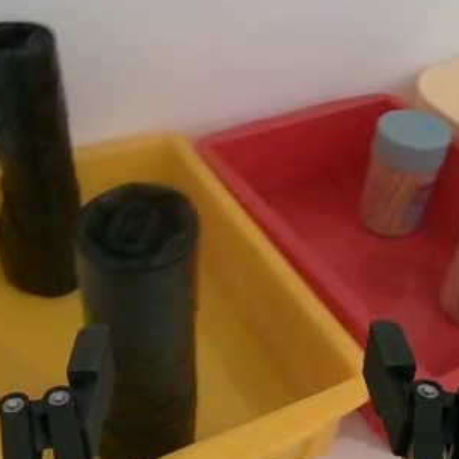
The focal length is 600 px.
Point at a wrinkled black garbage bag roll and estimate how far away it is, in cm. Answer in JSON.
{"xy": [12, 68], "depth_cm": 28.6}
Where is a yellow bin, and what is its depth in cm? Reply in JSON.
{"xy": [280, 378], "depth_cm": 35.3}
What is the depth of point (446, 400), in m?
0.148
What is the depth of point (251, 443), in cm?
24.9
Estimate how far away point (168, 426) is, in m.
0.265
